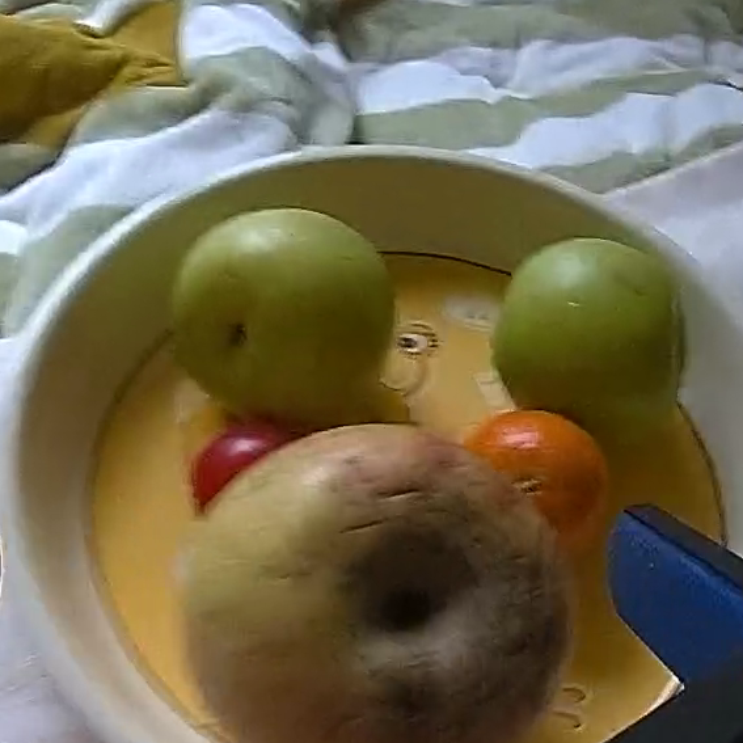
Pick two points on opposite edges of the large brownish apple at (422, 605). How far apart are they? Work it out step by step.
Physical span ≈ 6.6 cm
Edge pixels: (182, 605), (569, 605)
Span in pixels = 569 - 182 = 387 px
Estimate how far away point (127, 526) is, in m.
0.224
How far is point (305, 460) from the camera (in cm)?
16.7
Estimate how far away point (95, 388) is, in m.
0.239
